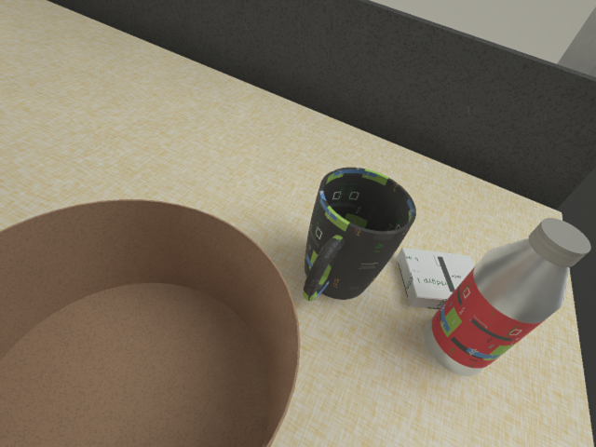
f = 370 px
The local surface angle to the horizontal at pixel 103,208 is 90 deg.
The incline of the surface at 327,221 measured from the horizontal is 89 deg.
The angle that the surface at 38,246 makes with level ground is 90 deg.
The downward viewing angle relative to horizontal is 43 deg.
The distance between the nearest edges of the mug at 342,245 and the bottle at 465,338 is 54 millimetres.
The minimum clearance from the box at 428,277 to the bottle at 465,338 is 6 millimetres.
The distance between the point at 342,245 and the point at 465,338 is 117 millimetres.
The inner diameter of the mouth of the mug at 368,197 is 73 millimetres.
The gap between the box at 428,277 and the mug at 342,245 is 33 millimetres.
